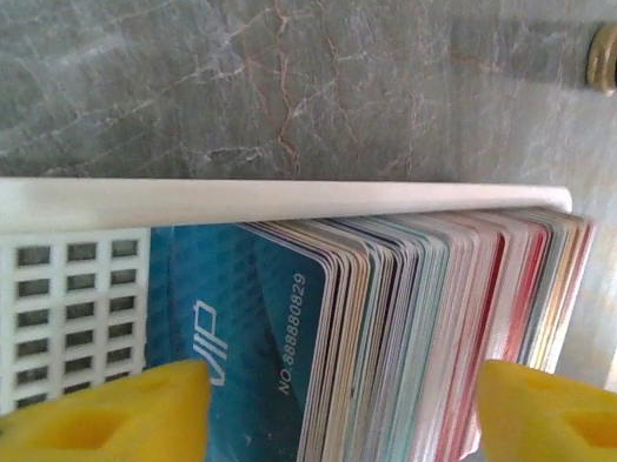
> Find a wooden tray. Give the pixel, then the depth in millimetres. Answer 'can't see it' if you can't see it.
can't see it
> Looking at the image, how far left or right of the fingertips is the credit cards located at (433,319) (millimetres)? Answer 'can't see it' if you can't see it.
right by 22
